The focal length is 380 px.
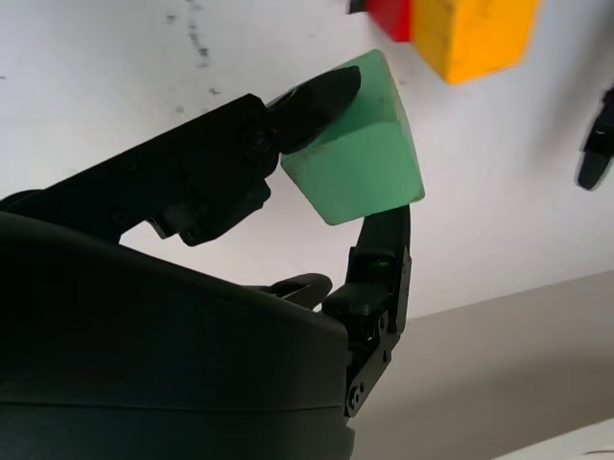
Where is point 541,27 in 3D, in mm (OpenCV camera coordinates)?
(184, -165, 303)

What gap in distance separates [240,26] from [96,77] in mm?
101

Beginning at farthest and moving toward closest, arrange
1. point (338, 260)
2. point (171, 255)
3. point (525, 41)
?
point (338, 260) > point (171, 255) > point (525, 41)

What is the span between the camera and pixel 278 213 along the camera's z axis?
1.299 feet

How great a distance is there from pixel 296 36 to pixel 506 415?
837 mm

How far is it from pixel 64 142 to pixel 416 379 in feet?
2.572

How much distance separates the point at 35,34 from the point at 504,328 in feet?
2.962

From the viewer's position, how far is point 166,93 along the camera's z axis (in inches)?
10.56

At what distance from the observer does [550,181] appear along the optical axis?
0.477 meters

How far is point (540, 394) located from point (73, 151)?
3.109ft

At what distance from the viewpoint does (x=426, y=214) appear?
18.41 inches

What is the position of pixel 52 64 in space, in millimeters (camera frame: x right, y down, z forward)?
(-165, -105, 235)

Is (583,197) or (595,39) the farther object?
(583,197)

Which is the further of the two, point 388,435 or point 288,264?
point 388,435

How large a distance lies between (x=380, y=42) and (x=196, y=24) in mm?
132

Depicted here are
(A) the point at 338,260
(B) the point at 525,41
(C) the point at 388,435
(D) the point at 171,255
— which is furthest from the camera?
(C) the point at 388,435

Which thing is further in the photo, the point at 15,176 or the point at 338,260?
the point at 338,260

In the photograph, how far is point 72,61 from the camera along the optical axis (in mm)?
237

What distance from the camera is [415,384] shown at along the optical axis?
0.819 meters

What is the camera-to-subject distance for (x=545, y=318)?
2.781 ft

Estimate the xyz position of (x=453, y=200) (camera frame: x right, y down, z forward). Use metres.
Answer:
(0.169, -0.037, 0.459)

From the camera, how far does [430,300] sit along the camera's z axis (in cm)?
67.6

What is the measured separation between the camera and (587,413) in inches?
30.72
